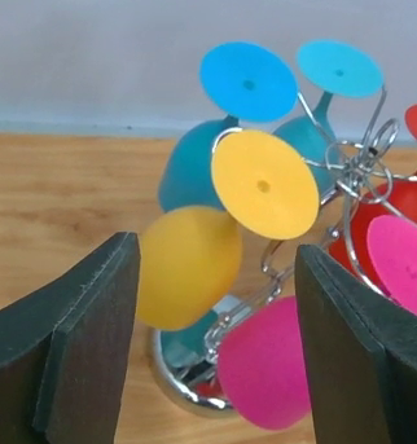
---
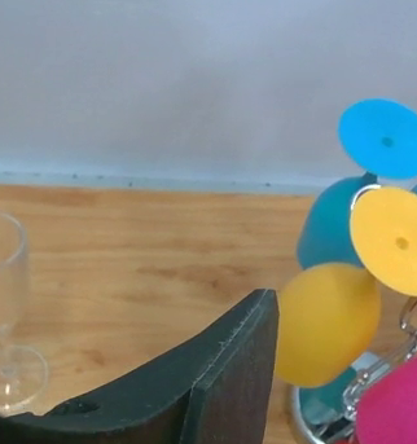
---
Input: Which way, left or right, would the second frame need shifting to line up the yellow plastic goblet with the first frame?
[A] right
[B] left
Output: B
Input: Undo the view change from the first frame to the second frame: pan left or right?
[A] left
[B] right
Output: B
